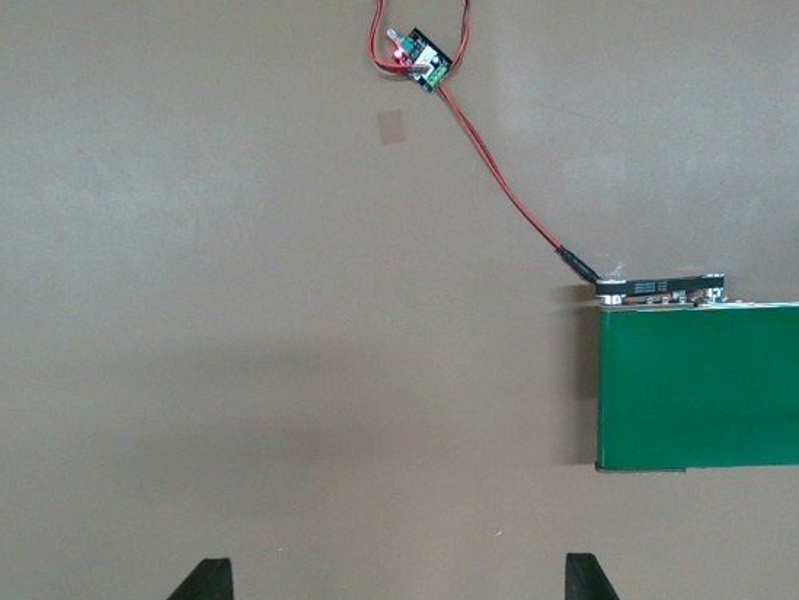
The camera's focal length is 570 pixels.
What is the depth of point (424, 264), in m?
0.570
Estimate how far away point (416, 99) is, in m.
0.538
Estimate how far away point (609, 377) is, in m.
0.514
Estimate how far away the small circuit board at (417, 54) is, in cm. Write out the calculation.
True size ≈ 5.2 cm
Edge pixels: (401, 38), (441, 78)
Apparent size = sqrt((441 - 401)^2 + (78 - 38)^2) = 57 px
Distance = focal length * true size / apparent size = 570 * 5.2 / 57 = 52.0 cm
